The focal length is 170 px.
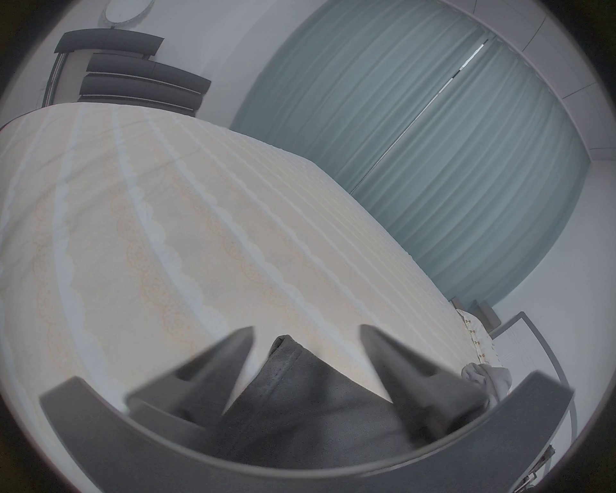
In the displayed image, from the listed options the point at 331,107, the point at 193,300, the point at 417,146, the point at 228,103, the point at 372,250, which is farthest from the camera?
the point at 228,103

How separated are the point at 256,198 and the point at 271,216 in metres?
0.039

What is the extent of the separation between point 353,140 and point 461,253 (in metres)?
1.269

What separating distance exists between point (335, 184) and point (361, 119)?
0.707 m

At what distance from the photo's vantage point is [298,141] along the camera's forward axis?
1359 mm

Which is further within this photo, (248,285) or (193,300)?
(248,285)

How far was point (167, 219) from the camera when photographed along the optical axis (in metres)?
0.123

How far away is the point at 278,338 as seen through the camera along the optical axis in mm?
118

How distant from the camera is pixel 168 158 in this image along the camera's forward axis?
174 millimetres

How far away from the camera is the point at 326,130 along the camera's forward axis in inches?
48.59

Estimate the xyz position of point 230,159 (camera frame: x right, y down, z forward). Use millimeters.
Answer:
(-151, -172, 288)

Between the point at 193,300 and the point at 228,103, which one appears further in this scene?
the point at 228,103

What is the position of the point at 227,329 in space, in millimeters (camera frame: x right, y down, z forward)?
(-55, 57, 101)

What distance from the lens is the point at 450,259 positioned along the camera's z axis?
110.0cm

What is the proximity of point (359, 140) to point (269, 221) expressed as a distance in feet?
4.336

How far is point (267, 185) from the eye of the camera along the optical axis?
0.305 meters

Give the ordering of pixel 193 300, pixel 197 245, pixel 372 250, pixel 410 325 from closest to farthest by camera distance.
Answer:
1. pixel 193 300
2. pixel 197 245
3. pixel 410 325
4. pixel 372 250

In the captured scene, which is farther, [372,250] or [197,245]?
[372,250]

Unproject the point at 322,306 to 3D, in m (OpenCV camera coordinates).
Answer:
(0.016, 0.065, 0.174)

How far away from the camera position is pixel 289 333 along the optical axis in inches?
5.04

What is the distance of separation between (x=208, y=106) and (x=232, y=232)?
6.744 feet

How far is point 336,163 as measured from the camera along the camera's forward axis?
128.4 cm

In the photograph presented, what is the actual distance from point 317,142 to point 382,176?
0.624 m
